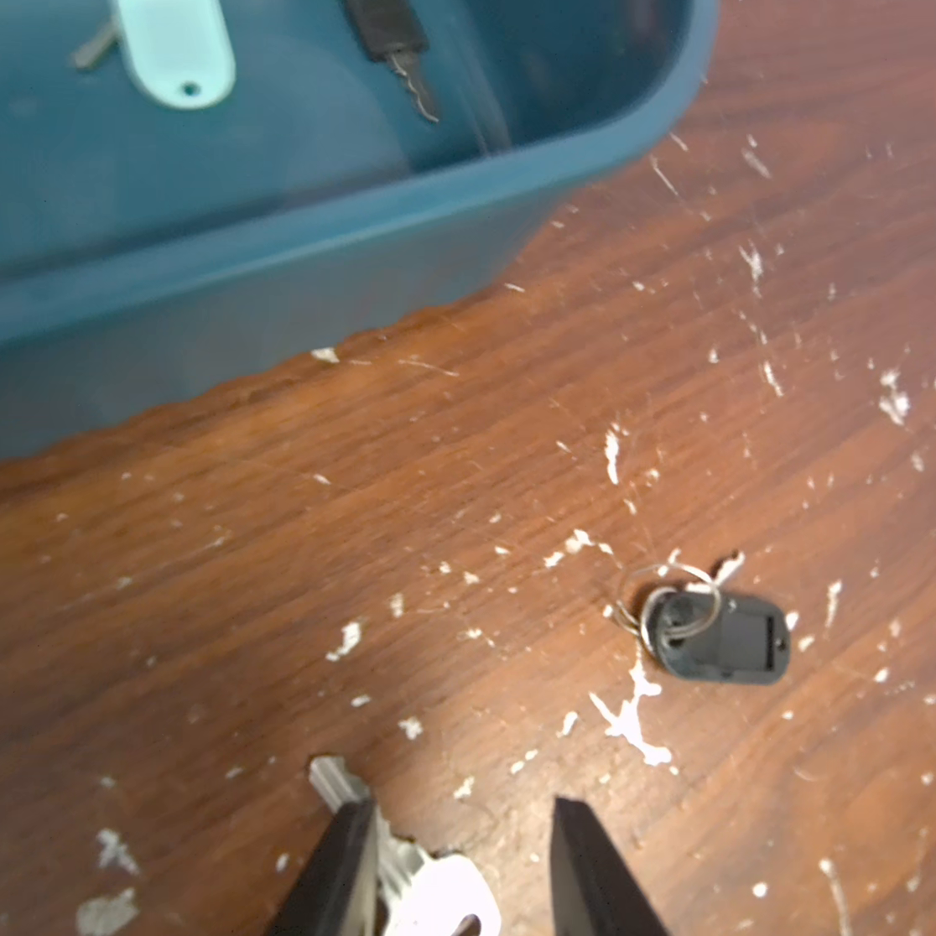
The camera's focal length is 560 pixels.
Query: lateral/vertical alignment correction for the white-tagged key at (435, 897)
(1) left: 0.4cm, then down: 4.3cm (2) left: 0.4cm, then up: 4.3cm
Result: 1
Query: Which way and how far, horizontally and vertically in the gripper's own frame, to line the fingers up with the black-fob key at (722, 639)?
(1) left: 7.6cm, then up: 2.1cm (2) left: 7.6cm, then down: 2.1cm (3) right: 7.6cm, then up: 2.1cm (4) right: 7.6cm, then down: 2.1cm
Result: 4
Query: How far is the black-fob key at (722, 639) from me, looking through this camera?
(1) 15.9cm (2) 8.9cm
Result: 1
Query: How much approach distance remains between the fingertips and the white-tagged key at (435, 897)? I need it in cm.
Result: 0.9cm.
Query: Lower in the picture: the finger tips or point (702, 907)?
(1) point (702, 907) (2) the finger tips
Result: 1
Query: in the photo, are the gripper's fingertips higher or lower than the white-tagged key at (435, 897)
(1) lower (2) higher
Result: 2
